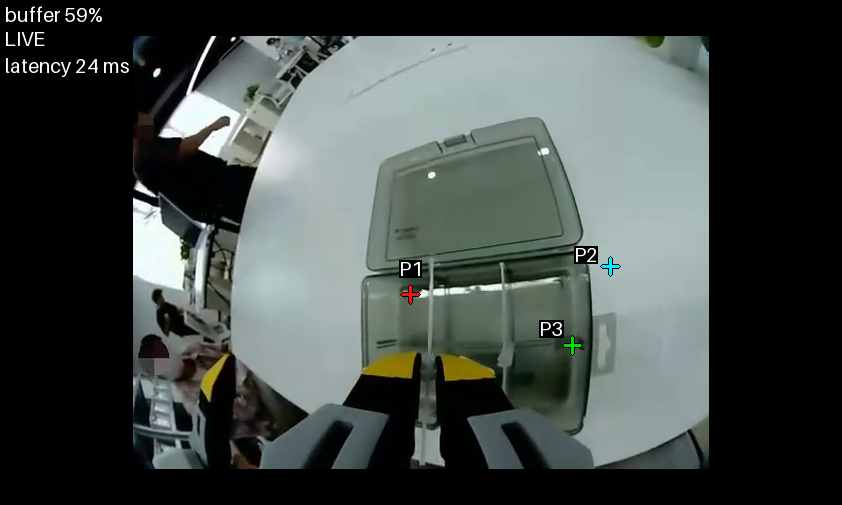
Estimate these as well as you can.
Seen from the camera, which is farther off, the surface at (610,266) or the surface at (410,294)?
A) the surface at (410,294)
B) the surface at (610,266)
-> A) the surface at (410,294)
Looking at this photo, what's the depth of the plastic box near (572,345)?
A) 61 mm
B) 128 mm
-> B) 128 mm
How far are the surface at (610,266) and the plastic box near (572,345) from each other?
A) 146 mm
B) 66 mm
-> B) 66 mm
